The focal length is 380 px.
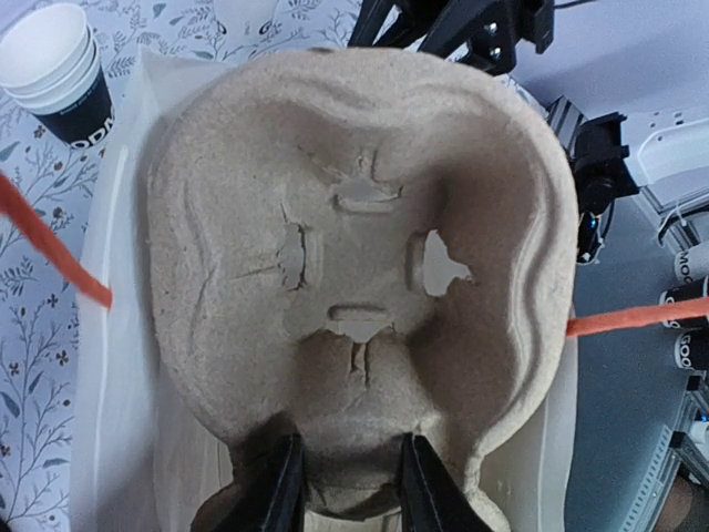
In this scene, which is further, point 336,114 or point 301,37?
point 301,37

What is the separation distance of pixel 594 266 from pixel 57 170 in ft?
2.174

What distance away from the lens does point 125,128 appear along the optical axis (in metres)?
0.332

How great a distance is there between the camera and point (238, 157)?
88mm

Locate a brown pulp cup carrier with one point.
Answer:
[355,222]

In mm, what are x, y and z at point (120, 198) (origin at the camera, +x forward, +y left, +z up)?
(316, 224, 60)

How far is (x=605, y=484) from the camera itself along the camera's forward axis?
38.2cm

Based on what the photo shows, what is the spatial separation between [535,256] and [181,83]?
409mm

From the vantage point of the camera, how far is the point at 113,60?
342 mm

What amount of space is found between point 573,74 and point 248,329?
61.2 centimetres

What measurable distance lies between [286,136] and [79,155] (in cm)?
35.6

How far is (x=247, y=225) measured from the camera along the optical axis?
96mm

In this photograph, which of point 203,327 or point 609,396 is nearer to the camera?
point 203,327

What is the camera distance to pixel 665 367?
1.492ft

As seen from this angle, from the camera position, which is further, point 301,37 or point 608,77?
point 608,77

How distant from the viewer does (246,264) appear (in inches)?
3.80

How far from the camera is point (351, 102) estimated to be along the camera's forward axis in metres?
0.077

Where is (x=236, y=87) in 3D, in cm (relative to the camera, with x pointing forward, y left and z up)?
(7.7, 2.6, 4.0)
